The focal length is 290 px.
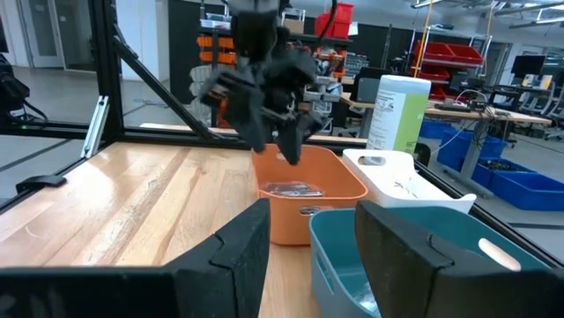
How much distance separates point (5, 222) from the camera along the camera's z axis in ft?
1.208

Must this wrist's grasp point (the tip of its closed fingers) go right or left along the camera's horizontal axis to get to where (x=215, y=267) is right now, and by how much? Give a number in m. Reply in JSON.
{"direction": "left", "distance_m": 0.024}

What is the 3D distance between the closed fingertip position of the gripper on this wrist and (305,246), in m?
0.290

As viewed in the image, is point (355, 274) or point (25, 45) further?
point (25, 45)

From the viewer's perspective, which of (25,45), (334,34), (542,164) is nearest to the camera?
(334,34)

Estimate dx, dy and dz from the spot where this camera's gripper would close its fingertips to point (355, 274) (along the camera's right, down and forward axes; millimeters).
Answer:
(74, 116, 227)

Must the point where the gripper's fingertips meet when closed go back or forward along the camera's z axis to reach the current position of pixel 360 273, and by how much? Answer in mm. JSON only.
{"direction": "forward", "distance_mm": 230}

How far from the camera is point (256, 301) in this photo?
0.082 m

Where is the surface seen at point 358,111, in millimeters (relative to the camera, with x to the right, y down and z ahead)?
(713, -462, 2728)

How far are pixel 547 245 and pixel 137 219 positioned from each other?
8.824 ft

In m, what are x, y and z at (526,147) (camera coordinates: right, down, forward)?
(3.590, -0.181, 4.175)

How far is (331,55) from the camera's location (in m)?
2.225

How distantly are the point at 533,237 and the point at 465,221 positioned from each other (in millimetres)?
2456

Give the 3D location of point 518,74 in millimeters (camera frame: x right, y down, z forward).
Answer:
(3506, -1274, 4214)

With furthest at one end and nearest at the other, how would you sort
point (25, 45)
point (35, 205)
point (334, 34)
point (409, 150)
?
point (25, 45) → point (334, 34) → point (409, 150) → point (35, 205)

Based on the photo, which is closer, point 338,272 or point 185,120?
point 338,272

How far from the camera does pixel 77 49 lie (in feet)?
15.161

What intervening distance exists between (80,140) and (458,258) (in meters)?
0.800

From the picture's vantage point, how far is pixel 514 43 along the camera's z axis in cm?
441.9

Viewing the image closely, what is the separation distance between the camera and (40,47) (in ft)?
14.420

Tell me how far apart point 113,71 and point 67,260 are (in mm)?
453

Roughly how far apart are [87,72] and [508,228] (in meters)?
6.291

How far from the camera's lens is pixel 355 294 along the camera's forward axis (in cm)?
31.0

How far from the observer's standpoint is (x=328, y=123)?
7.848 ft

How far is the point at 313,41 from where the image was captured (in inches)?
85.96

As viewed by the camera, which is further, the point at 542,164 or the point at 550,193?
the point at 542,164

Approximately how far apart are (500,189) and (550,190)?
0.403 m
